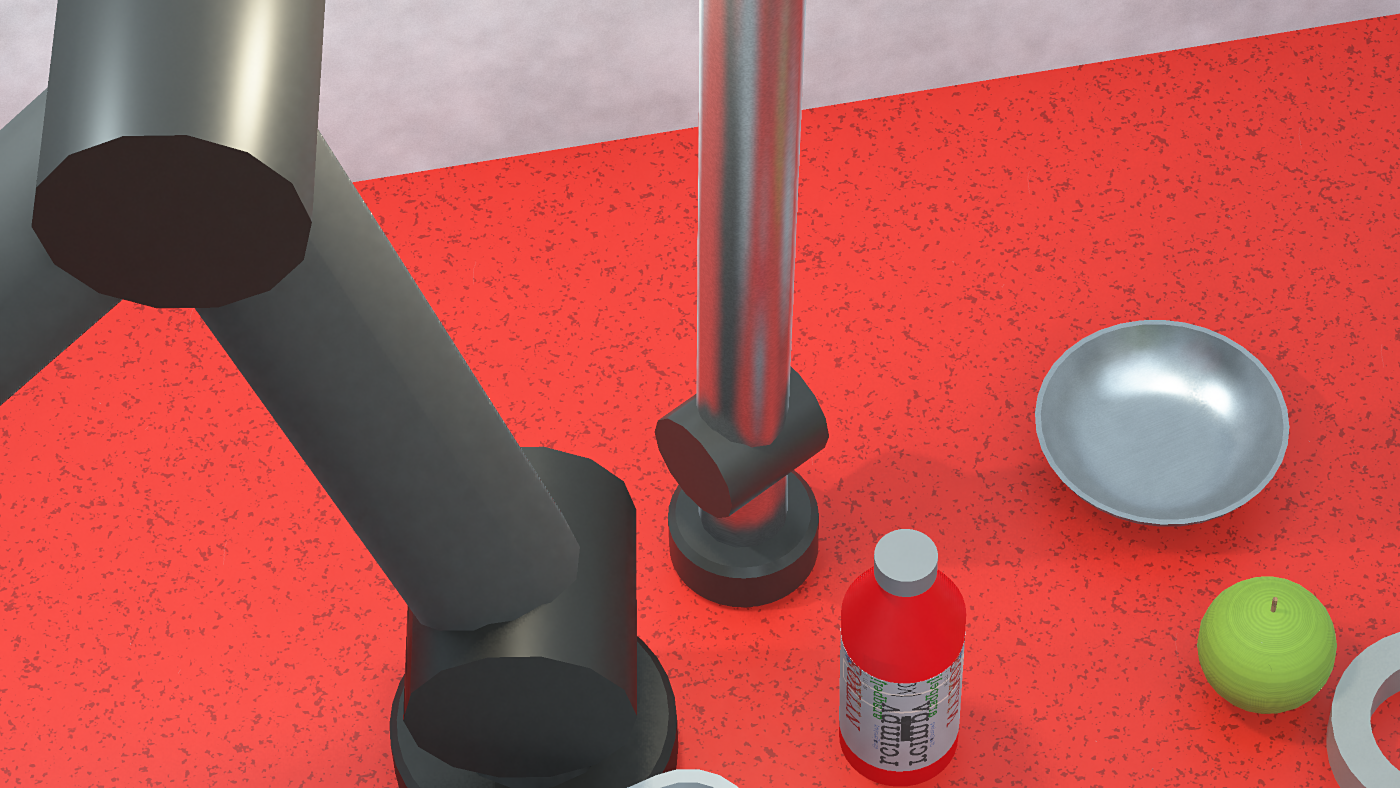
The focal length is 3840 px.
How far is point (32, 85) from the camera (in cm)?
204.7
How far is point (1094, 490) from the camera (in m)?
2.01
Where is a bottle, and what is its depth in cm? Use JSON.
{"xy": [901, 664], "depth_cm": 182.9}
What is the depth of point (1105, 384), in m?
2.05
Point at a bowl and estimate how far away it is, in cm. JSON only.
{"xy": [1162, 422], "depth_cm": 204.5}
